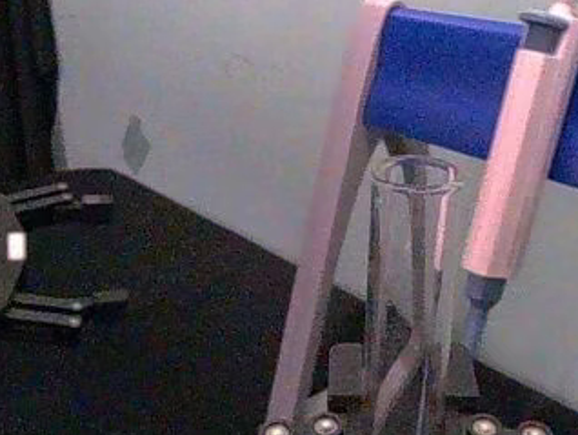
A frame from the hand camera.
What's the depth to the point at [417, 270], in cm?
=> About 12.9cm
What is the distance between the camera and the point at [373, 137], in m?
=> About 0.411m
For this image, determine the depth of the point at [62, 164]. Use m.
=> About 1.064m
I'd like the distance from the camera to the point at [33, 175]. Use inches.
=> About 40.7in
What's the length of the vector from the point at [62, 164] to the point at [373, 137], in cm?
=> About 75.2cm
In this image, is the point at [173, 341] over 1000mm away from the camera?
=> No
